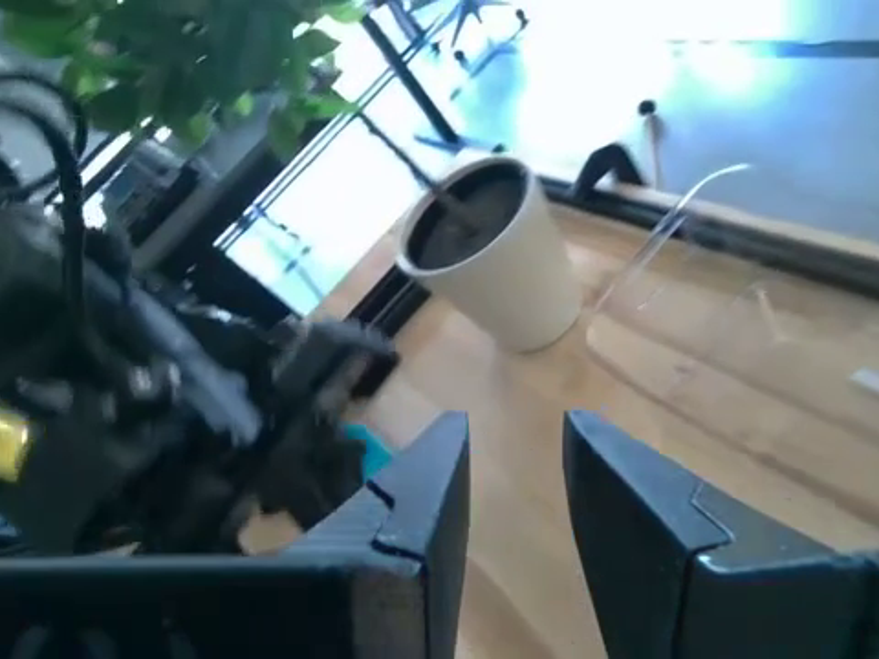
Depth estimate for the plant pot seen at (497,248), please.
A: 79 centimetres
B: 142 centimetres
C: 44 centimetres
Answer: C
aim check on the plant pot seen at (497,248), tolerance 3 centimetres
A: Yes
B: No
Answer: B
